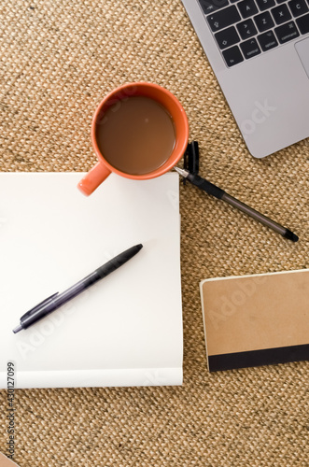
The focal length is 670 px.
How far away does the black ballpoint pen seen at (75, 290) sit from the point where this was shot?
The camera is 62 cm from the black ballpoint pen seen at (75, 290).

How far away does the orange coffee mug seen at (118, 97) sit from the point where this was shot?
The camera is 58 cm from the orange coffee mug seen at (118, 97).

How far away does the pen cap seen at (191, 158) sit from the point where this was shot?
The camera is 64 cm from the pen cap seen at (191, 158).

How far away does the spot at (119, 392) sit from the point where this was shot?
The camera is 64 cm from the spot at (119, 392).

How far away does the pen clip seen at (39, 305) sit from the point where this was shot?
The camera is 63 cm from the pen clip seen at (39, 305).

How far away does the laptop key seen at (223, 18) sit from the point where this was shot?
The camera is 63 cm from the laptop key seen at (223, 18).

